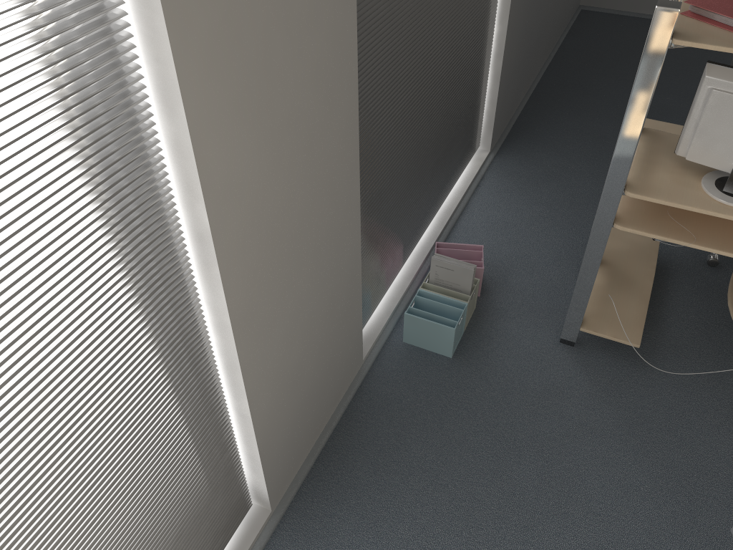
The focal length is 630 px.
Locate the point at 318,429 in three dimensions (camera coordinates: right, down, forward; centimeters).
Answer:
(-19, 63, 259)

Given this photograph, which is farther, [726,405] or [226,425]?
[726,405]

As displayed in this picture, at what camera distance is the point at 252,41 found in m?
1.42

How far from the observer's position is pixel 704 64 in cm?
534

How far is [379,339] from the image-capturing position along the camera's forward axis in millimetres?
3017

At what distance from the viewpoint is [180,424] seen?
1703 millimetres

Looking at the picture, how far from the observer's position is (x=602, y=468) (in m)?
2.53

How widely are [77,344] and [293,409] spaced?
1099 mm

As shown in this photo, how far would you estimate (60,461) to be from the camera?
1324 millimetres

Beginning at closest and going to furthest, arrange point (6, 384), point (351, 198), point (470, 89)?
point (6, 384) < point (351, 198) < point (470, 89)

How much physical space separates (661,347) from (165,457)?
2.34 m

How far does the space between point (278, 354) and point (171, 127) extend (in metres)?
0.91

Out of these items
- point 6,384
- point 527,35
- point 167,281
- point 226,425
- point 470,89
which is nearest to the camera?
point 6,384

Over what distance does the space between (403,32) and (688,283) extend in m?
2.04

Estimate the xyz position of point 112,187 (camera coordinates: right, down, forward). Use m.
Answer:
(-0.49, -0.17, 1.23)

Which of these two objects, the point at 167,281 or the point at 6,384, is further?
the point at 167,281

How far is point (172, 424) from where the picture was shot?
168 centimetres

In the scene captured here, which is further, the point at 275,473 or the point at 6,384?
the point at 275,473

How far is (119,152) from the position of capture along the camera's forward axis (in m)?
1.24

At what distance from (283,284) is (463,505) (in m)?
1.17

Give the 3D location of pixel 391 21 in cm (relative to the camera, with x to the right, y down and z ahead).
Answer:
(9, -91, 228)

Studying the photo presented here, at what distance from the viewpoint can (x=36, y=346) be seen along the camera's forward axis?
118cm

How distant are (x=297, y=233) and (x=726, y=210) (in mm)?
1584
